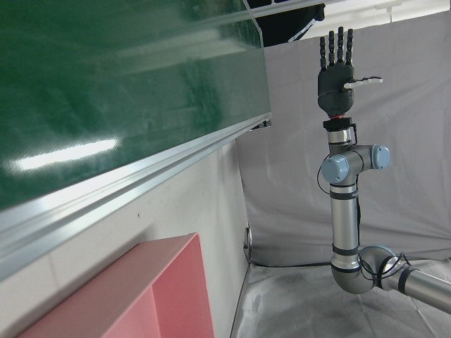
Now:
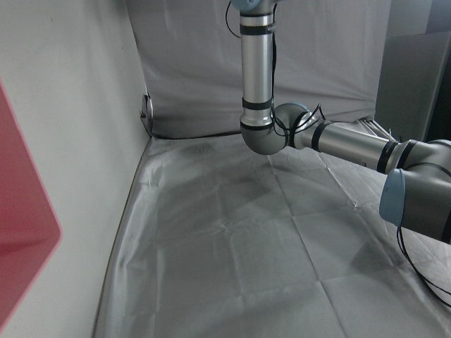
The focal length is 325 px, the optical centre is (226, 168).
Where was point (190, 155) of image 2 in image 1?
[284, 285]
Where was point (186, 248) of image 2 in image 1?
out of view
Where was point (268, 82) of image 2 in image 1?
[355, 233]
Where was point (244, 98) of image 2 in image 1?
[333, 245]
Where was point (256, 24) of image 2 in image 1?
[343, 192]
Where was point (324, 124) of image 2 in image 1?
[409, 270]
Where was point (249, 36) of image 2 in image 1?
[337, 200]
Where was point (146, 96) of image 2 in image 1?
[247, 229]
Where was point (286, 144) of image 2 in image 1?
[374, 285]
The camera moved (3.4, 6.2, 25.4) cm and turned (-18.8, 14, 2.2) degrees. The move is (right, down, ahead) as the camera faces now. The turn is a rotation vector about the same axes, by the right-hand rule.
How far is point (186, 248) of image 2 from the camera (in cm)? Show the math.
Match in image 1: out of view, so can't triangulate
Estimated depth ≈ 81.8 cm
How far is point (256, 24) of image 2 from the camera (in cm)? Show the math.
Match in image 1: (343, 192)
Lens distortion: small
With the camera's turn undone = (343, 192) rotated by (18.8, -14, -2.2) degrees = (259, 82)
Shift in y = 82 − 24 = 58 px
Pixels from centre = 82 − 168 = -86 px
Depth = (focal length × move down − pixels from centre × move ahead) ÷ shift = (325 × 6.2 − (-86) × 25.4) ÷ 58 = (2015 − (-2184.4)) ÷ 58 = 4199.4 ÷ 58 = 72.4 cm
